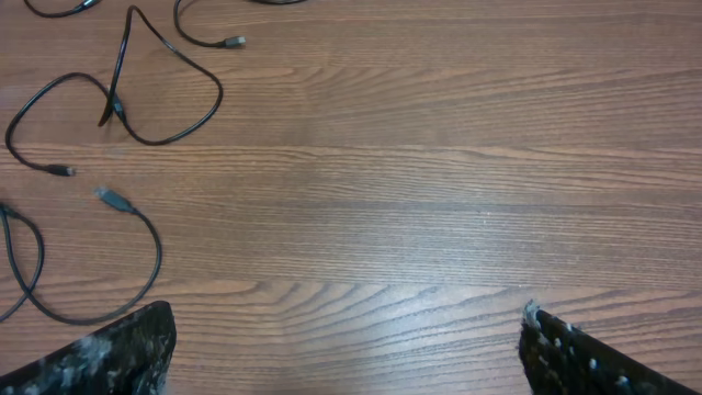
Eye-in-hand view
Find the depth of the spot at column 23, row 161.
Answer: Roughly 42.9 cm from the viewpoint.
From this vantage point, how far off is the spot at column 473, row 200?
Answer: I'd say 39.2 cm.
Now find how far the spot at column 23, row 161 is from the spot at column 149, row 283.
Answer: About 24.0 cm, straight-line.
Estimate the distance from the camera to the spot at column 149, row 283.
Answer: 36.7 cm, roughly.
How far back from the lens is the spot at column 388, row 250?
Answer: 37.3 cm, roughly.
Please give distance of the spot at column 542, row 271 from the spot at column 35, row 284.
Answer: Looks like 52.7 cm.
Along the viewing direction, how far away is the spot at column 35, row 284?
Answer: The camera is 37.1 cm from the spot at column 35, row 284.
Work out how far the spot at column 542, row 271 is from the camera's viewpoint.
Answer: Roughly 36.0 cm.
